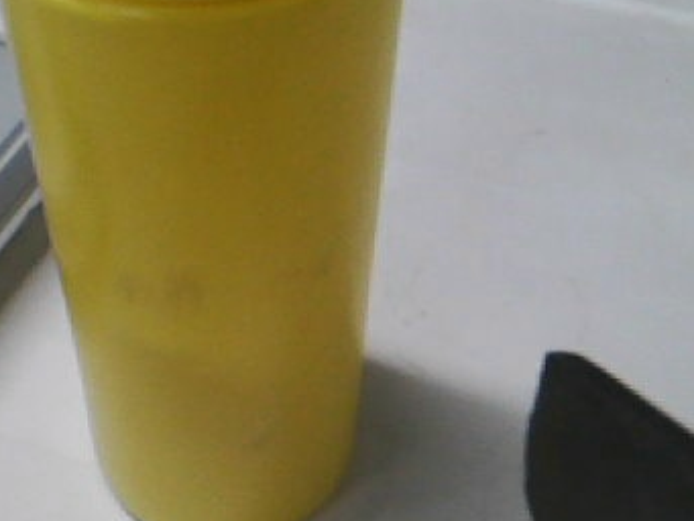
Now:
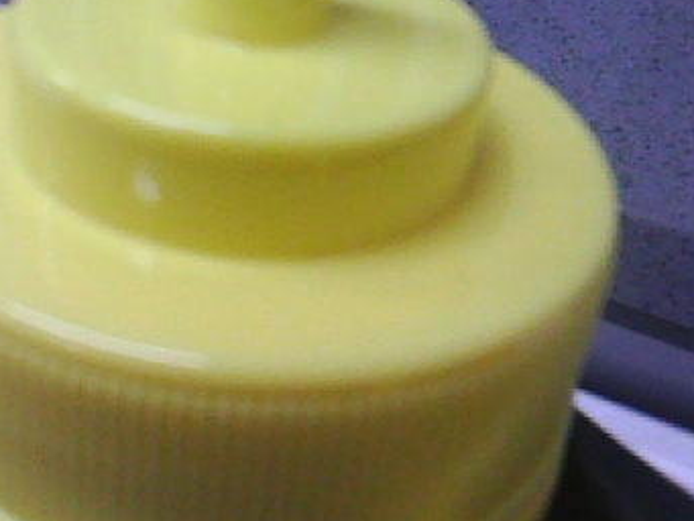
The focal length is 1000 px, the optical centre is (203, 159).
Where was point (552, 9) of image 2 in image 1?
out of view
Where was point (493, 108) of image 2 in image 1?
moved
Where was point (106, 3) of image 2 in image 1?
out of view
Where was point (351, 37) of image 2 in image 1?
out of view
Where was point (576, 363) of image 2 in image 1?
on the gripper
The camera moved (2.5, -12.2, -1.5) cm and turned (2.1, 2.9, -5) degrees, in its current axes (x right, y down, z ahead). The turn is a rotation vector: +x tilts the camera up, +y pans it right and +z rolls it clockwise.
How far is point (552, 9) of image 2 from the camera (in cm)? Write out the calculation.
In image 1: out of view, so can't triangulate
Depth by eye ≈ 43.5 cm
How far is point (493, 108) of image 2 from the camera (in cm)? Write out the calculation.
In image 1: it moved, so can't triangulate
Depth by eye ≈ 8.8 cm
